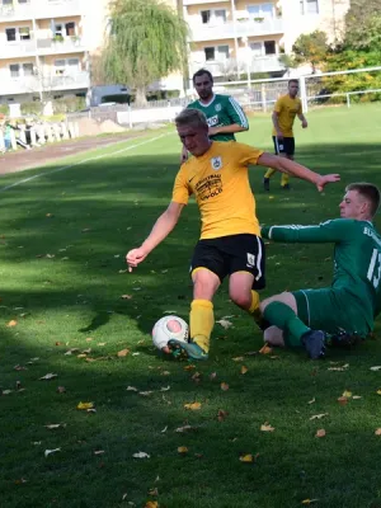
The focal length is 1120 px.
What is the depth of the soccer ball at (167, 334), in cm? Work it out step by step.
Endpoints: (151, 333), (188, 332)
True span ≈ 27.6 cm
Apparent span = √((188 − 151)² + (333 − 332)²) = 37 px
Distance = focal length × true span ÷ apparent span = 1120 × 27.6 ÷ 37 = 835.5 cm
